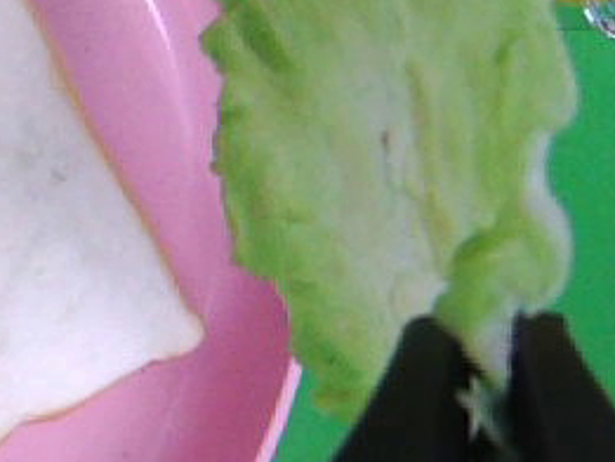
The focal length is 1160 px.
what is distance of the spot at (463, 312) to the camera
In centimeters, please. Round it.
roughly 11 centimeters

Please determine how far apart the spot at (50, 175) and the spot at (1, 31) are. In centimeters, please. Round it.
roughly 3 centimeters

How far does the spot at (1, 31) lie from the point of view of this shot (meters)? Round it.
roughly 0.21 meters

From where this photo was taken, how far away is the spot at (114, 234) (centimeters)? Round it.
roughly 23 centimeters

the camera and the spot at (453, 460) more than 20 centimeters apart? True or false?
false

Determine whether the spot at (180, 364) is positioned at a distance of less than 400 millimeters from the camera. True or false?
true

